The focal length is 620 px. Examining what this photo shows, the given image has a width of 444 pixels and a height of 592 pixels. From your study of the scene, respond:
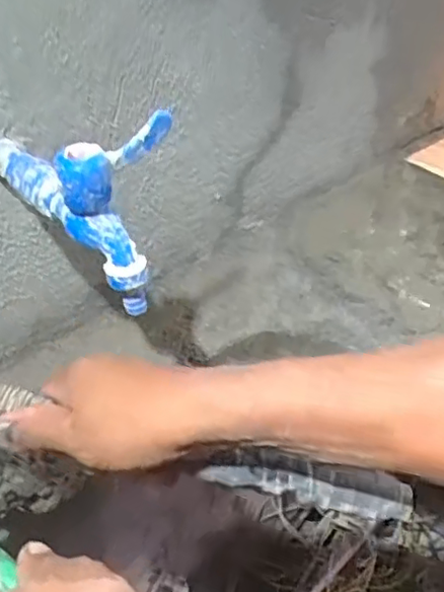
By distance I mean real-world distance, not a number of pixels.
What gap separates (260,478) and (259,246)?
13.97 inches

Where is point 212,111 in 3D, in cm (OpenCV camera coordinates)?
(-0.9, -17.0, 56.4)

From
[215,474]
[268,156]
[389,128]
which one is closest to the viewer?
[215,474]

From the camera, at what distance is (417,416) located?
0.31 meters

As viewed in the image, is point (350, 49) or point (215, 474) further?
point (350, 49)

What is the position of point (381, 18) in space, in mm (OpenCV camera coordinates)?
(167, -290, 642)

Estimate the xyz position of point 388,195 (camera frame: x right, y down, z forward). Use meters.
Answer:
(0.198, -0.120, 0.736)

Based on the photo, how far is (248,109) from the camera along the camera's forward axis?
586 mm

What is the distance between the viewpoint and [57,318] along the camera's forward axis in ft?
1.90

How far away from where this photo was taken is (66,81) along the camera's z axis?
453 mm

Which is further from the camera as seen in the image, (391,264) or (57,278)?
(391,264)

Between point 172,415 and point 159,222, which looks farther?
point 159,222

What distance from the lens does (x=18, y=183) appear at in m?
0.41

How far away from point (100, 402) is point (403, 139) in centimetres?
64.7

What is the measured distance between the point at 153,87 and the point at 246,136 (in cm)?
12.9

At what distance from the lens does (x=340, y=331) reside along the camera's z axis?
0.62 meters

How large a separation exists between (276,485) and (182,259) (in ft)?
1.00

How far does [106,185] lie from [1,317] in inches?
8.87

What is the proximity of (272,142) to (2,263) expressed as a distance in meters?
0.30

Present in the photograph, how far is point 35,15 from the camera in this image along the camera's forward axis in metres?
0.41

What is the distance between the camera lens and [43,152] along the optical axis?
1.547 ft

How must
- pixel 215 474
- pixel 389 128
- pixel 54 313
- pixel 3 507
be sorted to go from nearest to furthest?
pixel 215 474 < pixel 3 507 < pixel 54 313 < pixel 389 128

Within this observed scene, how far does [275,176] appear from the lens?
0.68 metres
